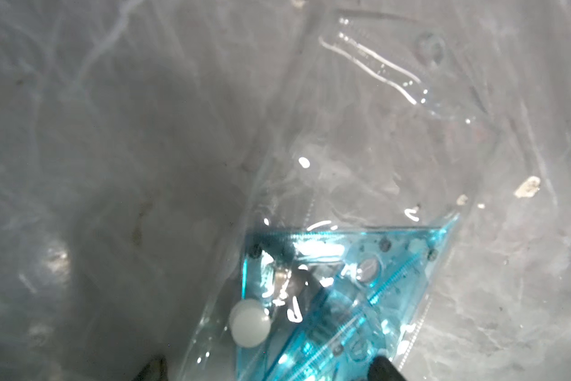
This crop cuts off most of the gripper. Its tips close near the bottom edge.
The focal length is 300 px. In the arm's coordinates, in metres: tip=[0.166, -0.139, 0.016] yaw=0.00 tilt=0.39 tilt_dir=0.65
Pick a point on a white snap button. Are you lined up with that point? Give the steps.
White snap button: pixel (250, 323)
Going straight down, the gripper lands at: (266, 352)
Gap right in the picture: about -0.006 m
Gap up in the picture: about 0.013 m
Picture right, in the arm's axes = (cos(yaw), sin(yaw)) = (cos(0.00), sin(0.00)) = (1.000, 0.000)
Picture up, in the arm's axes = (-sin(yaw), cos(yaw)) = (0.000, 1.000)
Move = gap right * picture right + gap up * picture up = -0.006 * (1.000, 0.000) + 0.013 * (0.000, 1.000) = (-0.006, 0.013) m
Target = tip + move = (0.166, -0.139) + (-0.006, 0.013) = (0.160, -0.126) m
Distance to move = sqrt((-0.006)^2 + 0.013^2) = 0.014 m
Lined up (within 0.02 m)? 0.014 < 0.02, so yes
